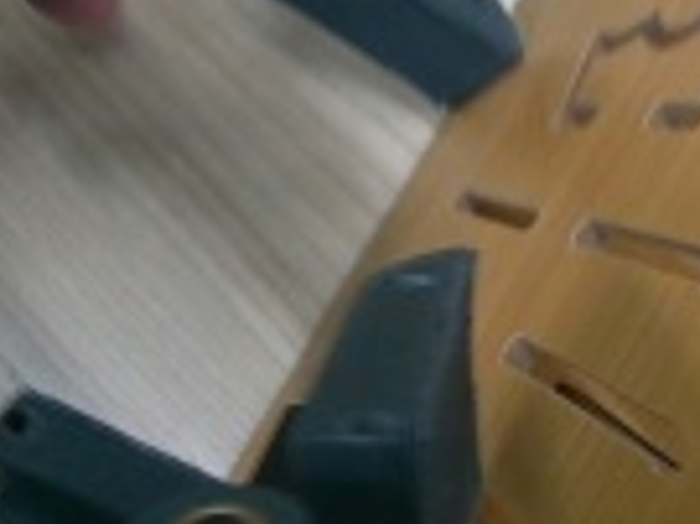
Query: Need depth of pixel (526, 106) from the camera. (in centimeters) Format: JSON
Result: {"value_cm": 16.6}
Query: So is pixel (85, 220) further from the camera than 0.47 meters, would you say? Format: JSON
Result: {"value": false}
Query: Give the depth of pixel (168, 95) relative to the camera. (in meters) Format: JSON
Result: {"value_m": 0.223}
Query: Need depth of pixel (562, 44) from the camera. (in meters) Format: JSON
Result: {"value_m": 0.165}
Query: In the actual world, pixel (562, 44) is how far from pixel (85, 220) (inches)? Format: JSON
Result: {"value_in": 4.0}
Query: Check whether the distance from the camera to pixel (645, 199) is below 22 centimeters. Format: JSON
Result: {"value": true}
